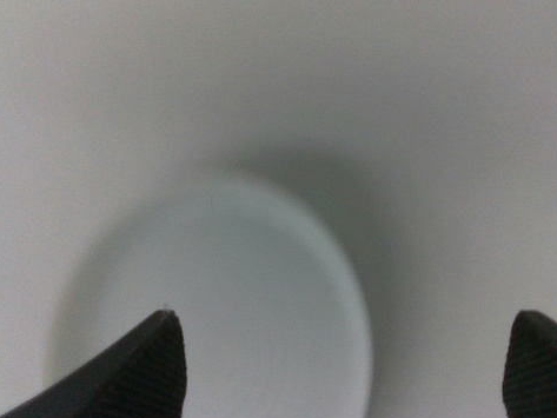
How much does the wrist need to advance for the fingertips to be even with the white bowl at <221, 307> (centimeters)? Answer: Approx. 15.4 cm
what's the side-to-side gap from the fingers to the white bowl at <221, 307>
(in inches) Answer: Left by 2.2 in
